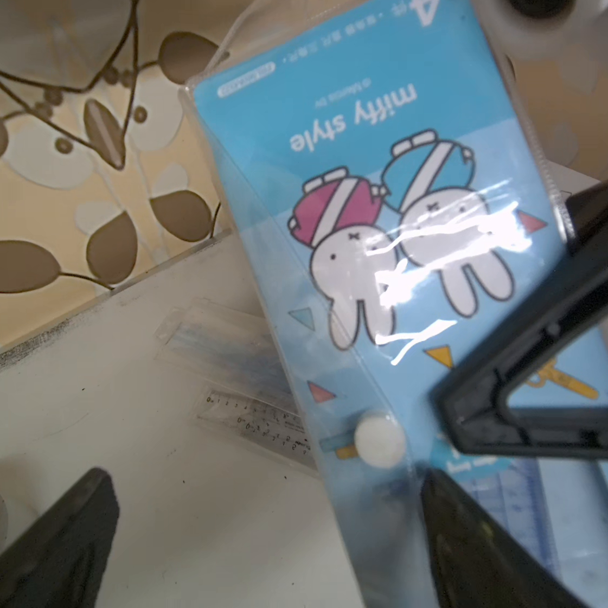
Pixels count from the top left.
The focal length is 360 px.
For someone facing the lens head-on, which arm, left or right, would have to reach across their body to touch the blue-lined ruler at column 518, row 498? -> Right
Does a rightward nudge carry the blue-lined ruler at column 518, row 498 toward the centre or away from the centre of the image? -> Away from the centre
